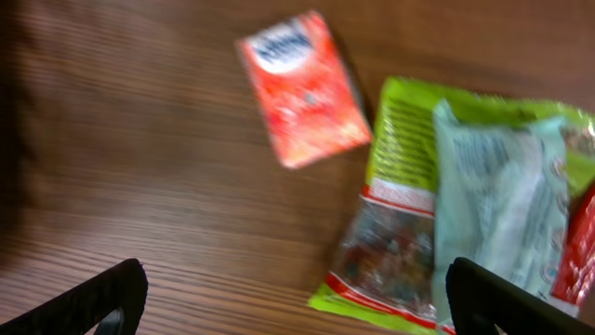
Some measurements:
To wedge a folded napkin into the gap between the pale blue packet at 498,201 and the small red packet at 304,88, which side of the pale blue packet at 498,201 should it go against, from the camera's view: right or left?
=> Left
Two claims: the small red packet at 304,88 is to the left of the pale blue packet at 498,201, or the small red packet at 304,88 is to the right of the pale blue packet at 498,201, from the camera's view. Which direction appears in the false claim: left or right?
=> Right
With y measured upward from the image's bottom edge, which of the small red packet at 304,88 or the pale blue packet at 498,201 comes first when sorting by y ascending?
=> The pale blue packet
